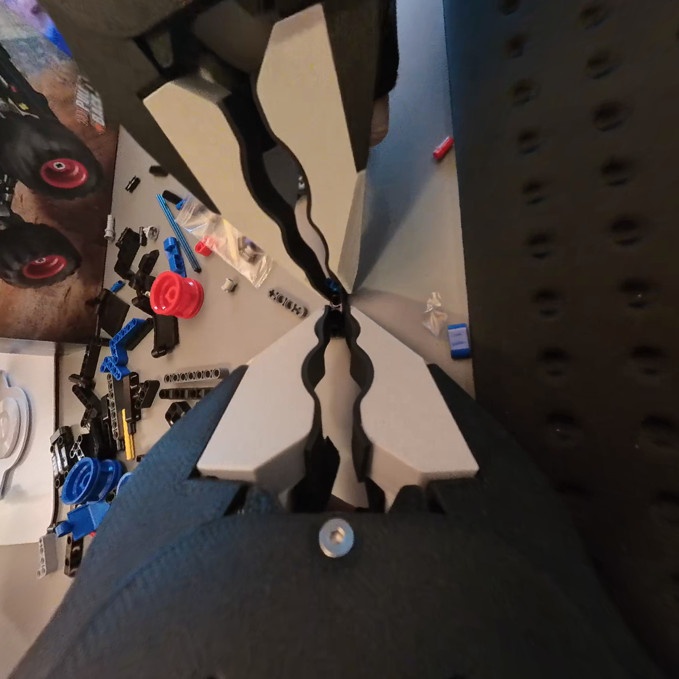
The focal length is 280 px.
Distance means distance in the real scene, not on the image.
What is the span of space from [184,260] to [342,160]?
17.6cm

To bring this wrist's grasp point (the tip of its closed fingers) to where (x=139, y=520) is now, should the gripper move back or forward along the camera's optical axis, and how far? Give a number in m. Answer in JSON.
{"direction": "back", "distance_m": 0.096}

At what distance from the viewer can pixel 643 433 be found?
3.43 inches

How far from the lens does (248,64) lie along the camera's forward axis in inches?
3.61

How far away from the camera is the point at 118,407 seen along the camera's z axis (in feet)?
0.74

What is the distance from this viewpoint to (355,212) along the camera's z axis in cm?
11.3

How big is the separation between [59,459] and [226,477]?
29.7cm

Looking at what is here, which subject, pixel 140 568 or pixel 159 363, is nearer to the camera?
pixel 140 568

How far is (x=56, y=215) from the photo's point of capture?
0.24 m

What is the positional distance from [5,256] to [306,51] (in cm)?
27.7

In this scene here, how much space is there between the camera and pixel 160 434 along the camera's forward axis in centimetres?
21.0

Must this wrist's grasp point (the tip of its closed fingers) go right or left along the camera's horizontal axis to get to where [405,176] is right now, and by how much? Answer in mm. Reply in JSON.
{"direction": "right", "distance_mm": 36}

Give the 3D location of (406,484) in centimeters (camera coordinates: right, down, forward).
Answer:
(1.5, 3.3, 6.5)

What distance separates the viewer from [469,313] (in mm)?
124

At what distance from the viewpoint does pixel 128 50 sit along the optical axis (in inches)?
3.31

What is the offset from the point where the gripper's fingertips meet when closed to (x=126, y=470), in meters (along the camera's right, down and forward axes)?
(-0.167, 0.118, 0.071)

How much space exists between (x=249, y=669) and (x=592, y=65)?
0.621 ft

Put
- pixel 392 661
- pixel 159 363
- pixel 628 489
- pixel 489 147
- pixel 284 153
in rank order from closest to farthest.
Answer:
pixel 392 661
pixel 628 489
pixel 489 147
pixel 284 153
pixel 159 363

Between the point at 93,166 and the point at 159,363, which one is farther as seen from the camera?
the point at 93,166

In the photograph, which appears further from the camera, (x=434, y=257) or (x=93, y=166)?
(x=93, y=166)

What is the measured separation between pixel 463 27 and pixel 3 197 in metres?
0.32

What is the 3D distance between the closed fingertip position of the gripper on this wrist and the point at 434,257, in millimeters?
54

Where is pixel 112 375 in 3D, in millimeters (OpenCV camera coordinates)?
(-186, 30, 233)

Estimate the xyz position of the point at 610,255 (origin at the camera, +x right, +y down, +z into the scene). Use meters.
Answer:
(0.091, -0.028, 0.096)

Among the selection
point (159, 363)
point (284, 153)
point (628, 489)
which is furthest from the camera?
point (159, 363)

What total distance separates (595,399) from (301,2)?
0.464 feet

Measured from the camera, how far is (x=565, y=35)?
0.11 metres
